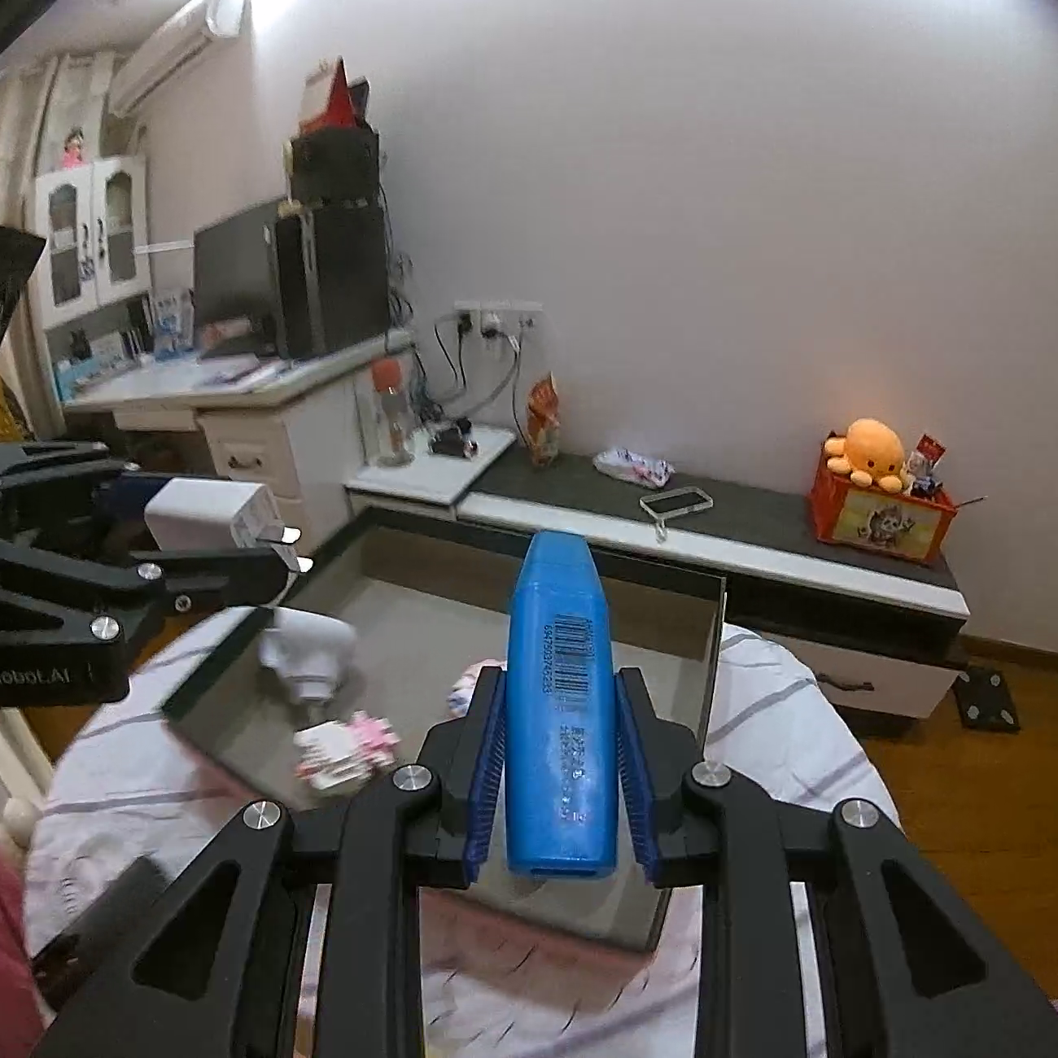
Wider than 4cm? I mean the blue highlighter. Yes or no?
no
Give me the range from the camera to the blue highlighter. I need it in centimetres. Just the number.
9.5
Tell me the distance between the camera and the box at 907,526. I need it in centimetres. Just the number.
92.7
